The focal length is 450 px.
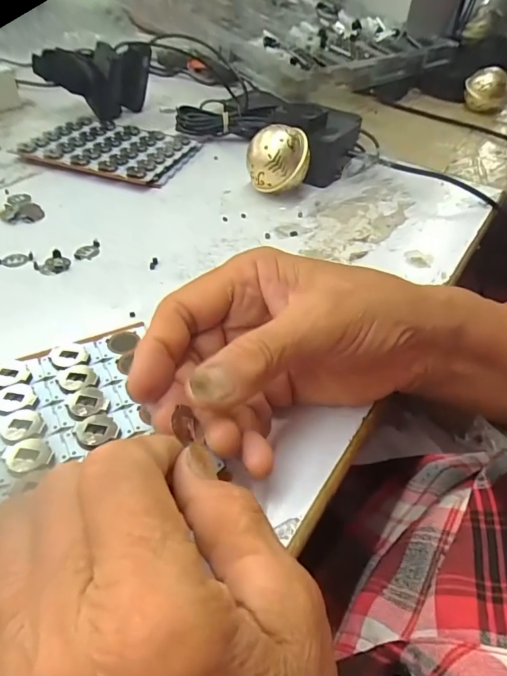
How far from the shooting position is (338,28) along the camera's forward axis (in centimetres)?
62.9

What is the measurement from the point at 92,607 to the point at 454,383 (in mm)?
201

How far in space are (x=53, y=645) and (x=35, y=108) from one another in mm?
596

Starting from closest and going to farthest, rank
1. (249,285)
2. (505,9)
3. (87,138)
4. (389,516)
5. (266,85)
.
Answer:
1. (249,285)
2. (389,516)
3. (87,138)
4. (266,85)
5. (505,9)

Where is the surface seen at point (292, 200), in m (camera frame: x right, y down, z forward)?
(0.035, -0.124, 0.402)

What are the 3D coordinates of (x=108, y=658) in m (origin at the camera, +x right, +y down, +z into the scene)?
(-0.030, 0.066, 0.092)

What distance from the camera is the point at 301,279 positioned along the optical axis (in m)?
0.201

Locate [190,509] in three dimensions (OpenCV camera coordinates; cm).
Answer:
(-2.0, 5.5, 14.3)

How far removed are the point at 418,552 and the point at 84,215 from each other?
13.08 inches

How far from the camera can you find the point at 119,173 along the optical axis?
40.4cm

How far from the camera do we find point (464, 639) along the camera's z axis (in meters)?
0.178

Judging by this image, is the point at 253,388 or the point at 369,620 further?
the point at 369,620

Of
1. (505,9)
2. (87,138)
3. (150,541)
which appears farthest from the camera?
(505,9)

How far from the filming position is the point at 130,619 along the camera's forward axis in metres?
0.094

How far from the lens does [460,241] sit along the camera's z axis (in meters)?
0.374

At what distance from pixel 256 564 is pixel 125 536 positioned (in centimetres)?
4.1

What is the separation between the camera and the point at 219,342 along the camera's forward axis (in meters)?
0.215

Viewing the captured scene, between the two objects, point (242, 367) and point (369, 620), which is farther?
point (369, 620)

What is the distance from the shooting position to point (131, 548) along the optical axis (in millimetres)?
108

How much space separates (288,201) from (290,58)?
0.828 ft

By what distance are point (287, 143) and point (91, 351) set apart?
24.1 centimetres

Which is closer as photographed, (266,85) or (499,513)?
(499,513)

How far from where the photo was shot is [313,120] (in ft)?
1.345
